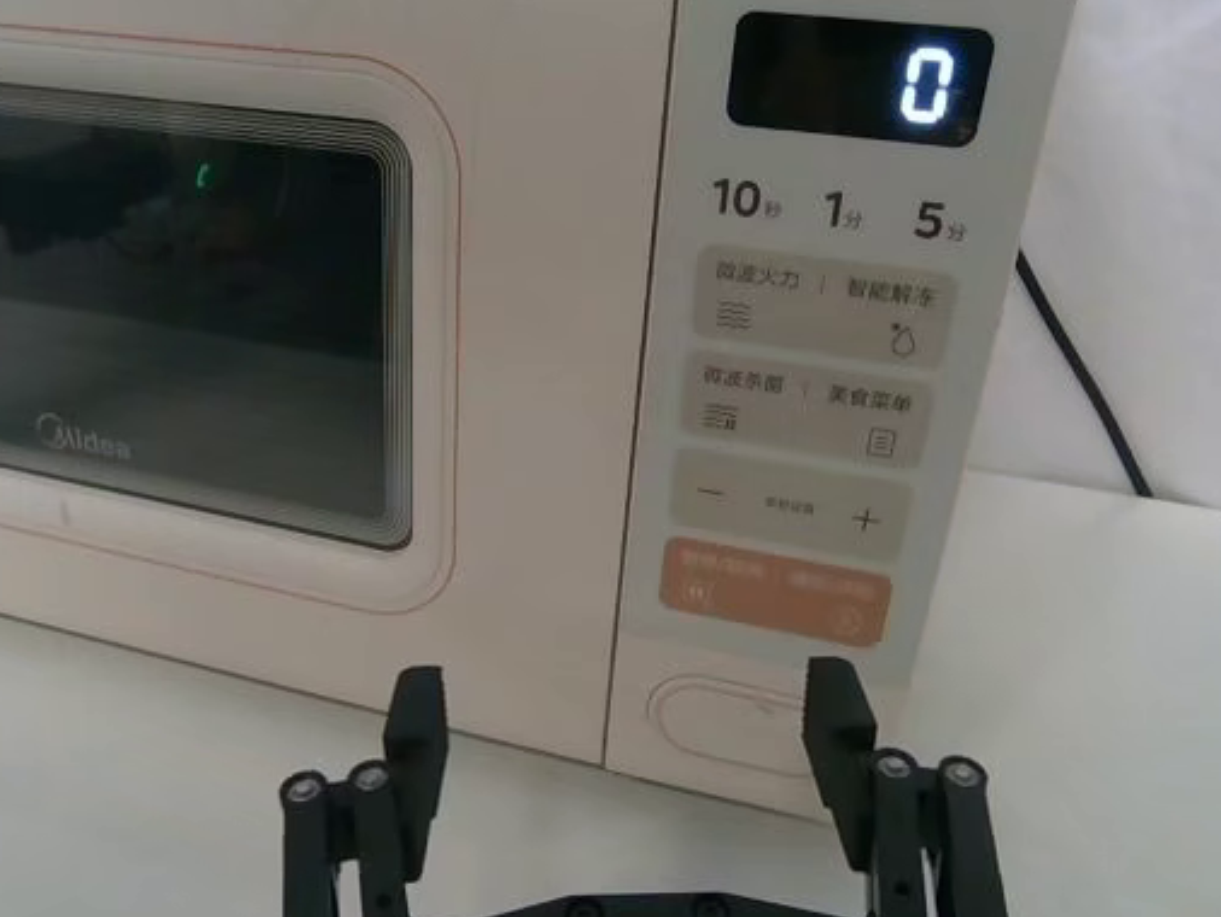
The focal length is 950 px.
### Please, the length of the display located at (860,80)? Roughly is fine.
Around 5 centimetres

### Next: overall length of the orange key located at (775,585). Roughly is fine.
Around 6 centimetres

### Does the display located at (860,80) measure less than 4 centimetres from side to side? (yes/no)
Yes

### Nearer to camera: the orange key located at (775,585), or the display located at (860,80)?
The display

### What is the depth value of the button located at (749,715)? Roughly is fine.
Around 26 centimetres

